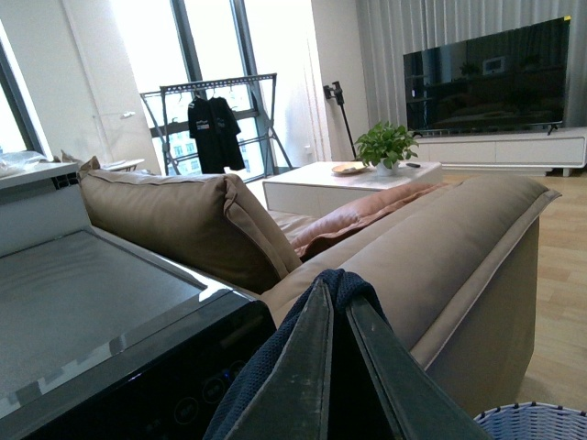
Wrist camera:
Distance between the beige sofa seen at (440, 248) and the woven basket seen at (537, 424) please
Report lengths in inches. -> 14.7 inches.
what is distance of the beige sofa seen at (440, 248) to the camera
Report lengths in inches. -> 26.1 inches.
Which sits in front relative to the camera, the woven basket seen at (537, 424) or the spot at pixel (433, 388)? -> The spot at pixel (433, 388).
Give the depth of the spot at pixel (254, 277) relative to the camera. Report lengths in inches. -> 29.6 inches.
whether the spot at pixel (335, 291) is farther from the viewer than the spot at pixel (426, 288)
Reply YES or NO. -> NO.
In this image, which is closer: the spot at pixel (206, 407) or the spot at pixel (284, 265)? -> The spot at pixel (206, 407).
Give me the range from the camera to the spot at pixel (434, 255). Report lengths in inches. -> 25.4 inches.
